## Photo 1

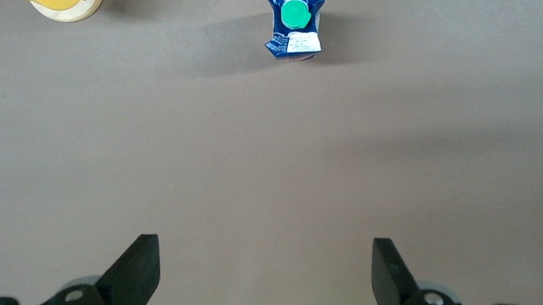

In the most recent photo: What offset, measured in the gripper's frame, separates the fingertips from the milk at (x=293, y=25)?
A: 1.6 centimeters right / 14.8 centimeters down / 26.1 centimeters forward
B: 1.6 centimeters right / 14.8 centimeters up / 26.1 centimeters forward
B: 1.6 centimeters right / 14.8 centimeters up / 26.1 centimeters forward
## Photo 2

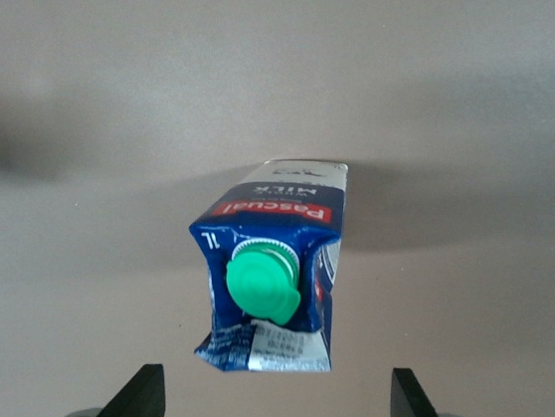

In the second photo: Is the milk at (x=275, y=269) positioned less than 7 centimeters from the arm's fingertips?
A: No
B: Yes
B: Yes
